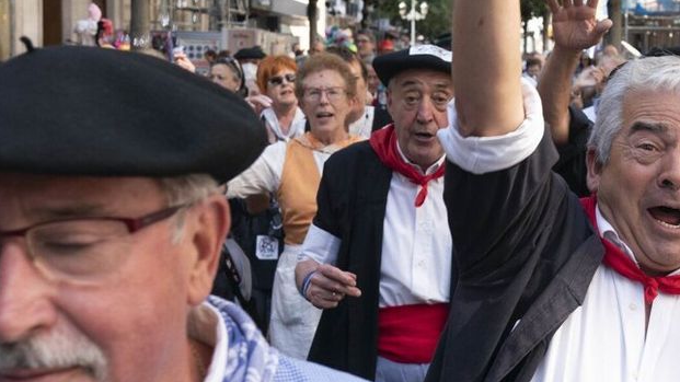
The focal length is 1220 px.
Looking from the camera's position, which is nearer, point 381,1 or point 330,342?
point 330,342

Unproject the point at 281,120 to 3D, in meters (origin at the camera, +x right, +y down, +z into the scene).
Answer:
(-0.37, -0.44, 7.68)

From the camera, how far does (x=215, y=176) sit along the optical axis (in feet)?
5.34

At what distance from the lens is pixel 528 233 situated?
268 cm

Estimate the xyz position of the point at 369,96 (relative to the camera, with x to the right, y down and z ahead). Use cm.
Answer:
(27, -86, 1107)

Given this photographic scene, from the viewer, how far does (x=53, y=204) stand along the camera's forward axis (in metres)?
1.50

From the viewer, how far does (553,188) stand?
277 centimetres

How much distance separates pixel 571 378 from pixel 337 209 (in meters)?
1.90

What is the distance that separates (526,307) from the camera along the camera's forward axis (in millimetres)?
2666

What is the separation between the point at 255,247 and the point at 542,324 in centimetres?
346

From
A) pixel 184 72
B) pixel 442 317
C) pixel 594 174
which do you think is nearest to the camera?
pixel 184 72

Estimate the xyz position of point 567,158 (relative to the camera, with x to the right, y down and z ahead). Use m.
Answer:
(0.81, -0.12, 4.27)

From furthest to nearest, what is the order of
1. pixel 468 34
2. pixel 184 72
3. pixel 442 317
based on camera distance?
1. pixel 442 317
2. pixel 468 34
3. pixel 184 72

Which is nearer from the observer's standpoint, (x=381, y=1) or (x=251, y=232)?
(x=251, y=232)

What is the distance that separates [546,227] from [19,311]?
1507 mm

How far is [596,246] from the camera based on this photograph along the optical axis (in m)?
2.69

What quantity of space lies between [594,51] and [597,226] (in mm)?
16889

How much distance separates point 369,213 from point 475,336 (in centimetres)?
166

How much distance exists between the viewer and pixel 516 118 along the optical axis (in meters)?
2.49

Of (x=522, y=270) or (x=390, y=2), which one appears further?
(x=390, y=2)

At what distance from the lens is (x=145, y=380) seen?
1.56 metres

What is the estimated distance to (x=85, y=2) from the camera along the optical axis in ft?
105

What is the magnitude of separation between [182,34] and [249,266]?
18.7 meters
